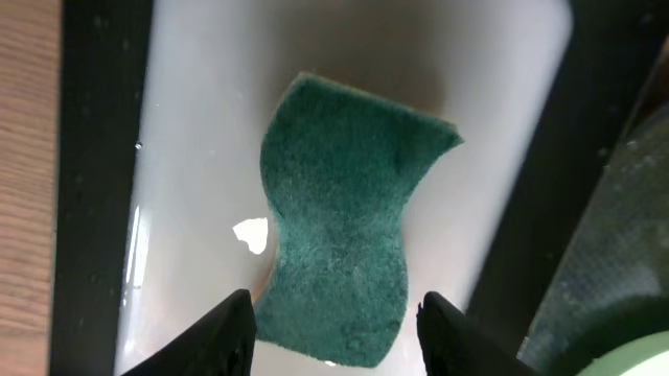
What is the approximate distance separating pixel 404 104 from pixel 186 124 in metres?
0.095

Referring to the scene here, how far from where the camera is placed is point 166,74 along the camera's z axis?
14.0 cm

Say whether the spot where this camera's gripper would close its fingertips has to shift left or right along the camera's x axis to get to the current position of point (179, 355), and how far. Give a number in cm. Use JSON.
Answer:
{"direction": "left", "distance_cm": 2.7}

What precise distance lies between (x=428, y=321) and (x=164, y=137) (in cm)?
12.9

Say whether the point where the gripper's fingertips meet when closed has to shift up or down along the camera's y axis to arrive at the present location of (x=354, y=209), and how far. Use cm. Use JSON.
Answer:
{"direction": "up", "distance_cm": 2.6}

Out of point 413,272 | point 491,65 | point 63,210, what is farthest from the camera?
point 413,272

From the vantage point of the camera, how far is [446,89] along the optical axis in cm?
14.8

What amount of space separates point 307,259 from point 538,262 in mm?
97

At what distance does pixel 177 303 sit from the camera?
17.0 centimetres

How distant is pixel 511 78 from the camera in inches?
5.84

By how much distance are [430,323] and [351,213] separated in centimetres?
5.6

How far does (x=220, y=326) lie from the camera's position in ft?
0.229

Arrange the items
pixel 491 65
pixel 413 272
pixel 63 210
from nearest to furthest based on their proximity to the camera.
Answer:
pixel 63 210 < pixel 491 65 < pixel 413 272

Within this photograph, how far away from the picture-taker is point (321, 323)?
0.143m

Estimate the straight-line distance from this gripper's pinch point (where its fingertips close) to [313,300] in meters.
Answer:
0.049

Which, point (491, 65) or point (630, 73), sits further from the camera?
point (491, 65)

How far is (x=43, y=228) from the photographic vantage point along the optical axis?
0.522 ft

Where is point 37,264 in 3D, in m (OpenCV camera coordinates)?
(-0.146, 0.037, 0.164)

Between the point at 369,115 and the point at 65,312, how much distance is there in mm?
139

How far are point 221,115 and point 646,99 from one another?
0.188 meters

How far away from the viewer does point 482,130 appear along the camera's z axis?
0.154 metres

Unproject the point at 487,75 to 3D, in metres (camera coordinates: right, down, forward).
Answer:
(0.066, -0.049, 0.148)

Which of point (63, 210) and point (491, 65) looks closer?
point (63, 210)

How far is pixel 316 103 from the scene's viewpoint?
11.9 cm

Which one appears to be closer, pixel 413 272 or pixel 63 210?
pixel 63 210

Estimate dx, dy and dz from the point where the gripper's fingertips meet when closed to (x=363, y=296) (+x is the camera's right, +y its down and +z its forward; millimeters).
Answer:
(12, 12, 48)

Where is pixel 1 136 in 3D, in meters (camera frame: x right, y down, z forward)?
(-0.147, -0.023, 0.147)
